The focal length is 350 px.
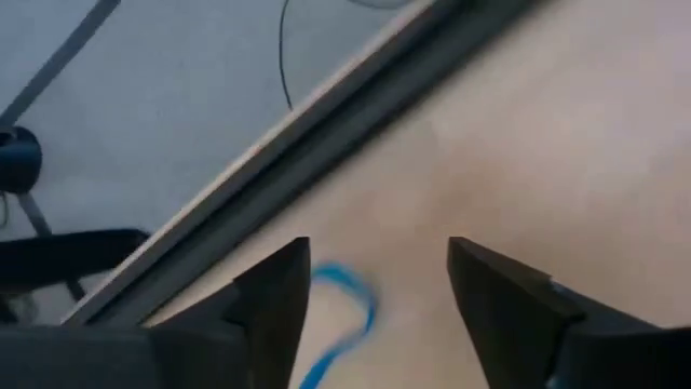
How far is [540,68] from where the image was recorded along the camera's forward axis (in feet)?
0.369

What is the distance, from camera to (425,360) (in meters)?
0.129

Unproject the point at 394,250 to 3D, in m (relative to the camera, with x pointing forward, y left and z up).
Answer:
(0.129, -0.017, -0.019)

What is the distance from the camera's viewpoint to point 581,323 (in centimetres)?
5.9

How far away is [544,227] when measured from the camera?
11.5 cm

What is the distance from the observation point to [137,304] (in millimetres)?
145

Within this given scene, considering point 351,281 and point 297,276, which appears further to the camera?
point 351,281

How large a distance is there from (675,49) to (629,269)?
68 millimetres

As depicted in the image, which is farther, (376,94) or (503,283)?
(376,94)

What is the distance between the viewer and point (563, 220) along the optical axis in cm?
11.4

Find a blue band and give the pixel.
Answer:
(370,313)

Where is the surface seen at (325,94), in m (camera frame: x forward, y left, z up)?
(0.114, 0.008, 0.034)

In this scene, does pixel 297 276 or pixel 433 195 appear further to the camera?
pixel 433 195

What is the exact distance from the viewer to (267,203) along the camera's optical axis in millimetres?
132

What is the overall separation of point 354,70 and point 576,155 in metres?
0.076

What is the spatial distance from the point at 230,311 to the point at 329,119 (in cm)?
7.4

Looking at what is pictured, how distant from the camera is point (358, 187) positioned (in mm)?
131

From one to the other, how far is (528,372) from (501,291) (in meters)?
0.016
